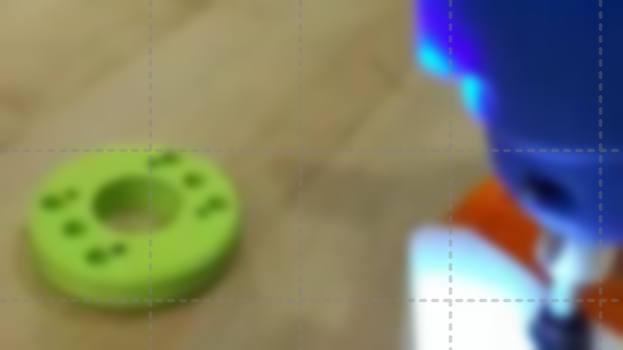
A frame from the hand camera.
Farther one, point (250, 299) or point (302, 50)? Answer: point (302, 50)
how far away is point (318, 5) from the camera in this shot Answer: 56.2 cm
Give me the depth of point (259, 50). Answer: 51.2 cm
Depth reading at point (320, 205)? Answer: 41.1 cm
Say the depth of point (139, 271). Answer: 34.2 cm
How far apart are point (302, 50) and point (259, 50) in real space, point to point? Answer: 2.6 cm
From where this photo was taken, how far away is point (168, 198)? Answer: 38.4 cm
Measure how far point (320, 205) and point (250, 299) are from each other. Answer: 6.8 cm
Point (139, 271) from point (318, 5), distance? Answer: 27.5 cm
